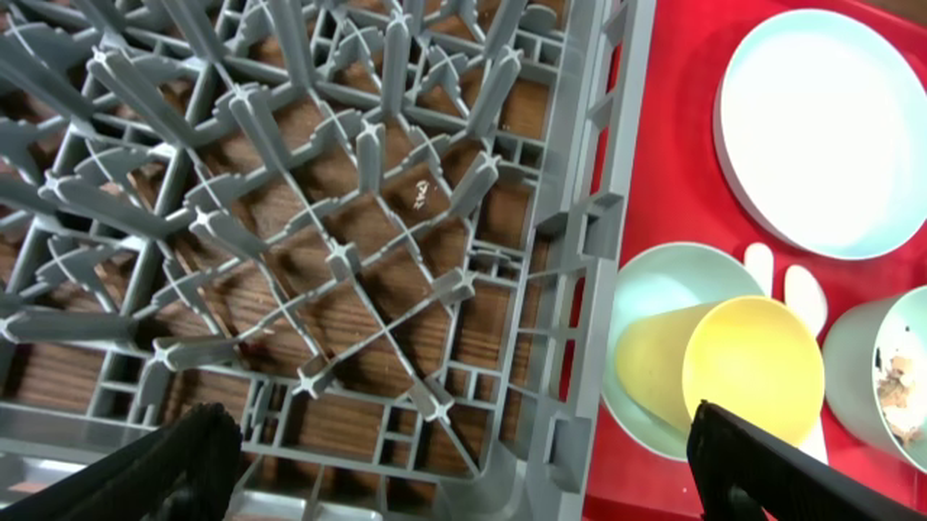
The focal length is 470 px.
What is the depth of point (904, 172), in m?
0.346
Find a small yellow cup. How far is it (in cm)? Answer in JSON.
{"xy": [729, 353], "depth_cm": 24.3}
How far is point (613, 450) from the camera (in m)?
0.289
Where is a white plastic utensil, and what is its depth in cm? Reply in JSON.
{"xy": [806, 298], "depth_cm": 32.2}
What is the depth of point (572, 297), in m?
0.227
